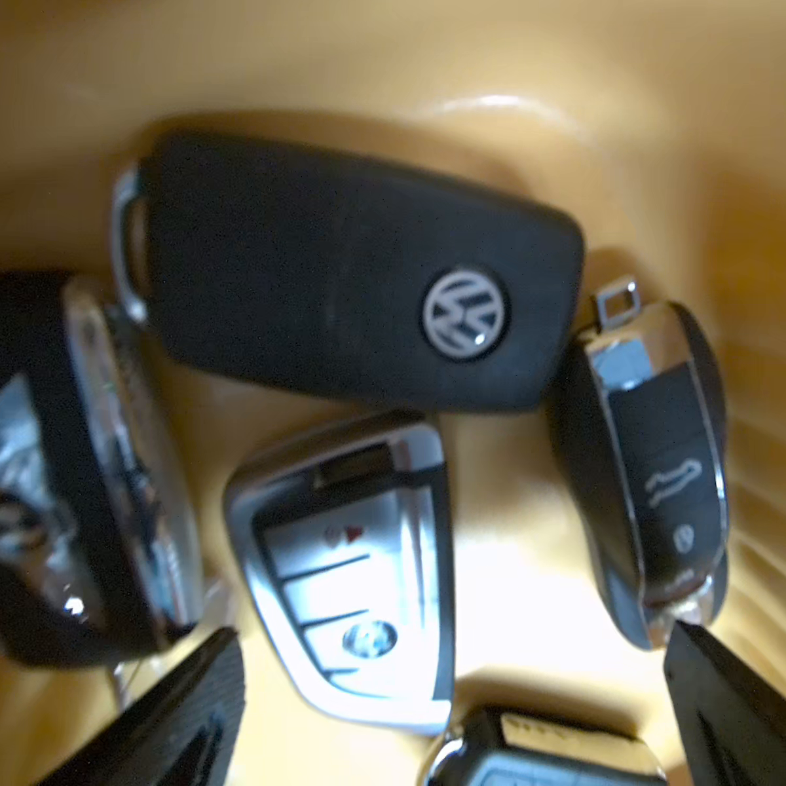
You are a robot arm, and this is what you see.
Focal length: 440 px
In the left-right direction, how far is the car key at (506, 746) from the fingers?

Right 0.014 meters

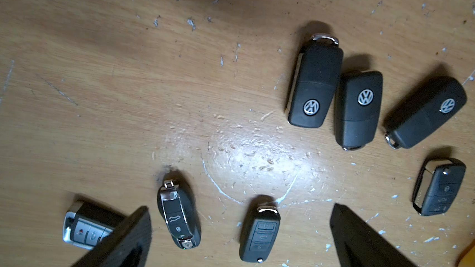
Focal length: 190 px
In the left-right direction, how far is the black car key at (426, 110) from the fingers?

Right 0.160 meters

